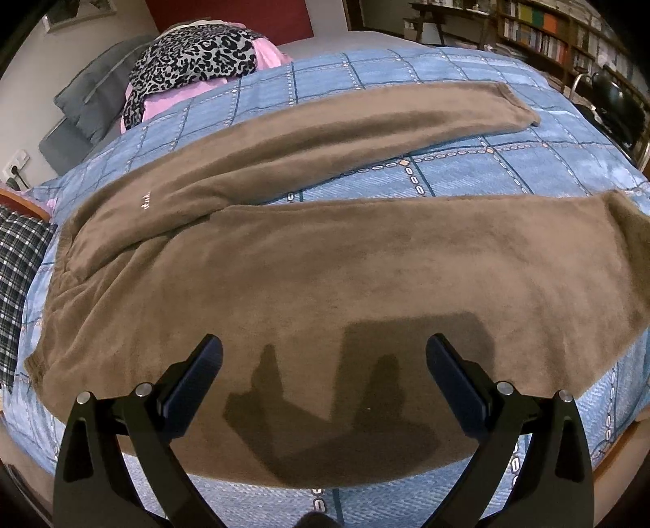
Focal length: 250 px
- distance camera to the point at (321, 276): 186 millimeters
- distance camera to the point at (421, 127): 265 millimeters
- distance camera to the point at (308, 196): 248 millimeters
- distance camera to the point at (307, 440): 123 millimeters
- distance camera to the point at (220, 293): 194 millimeters
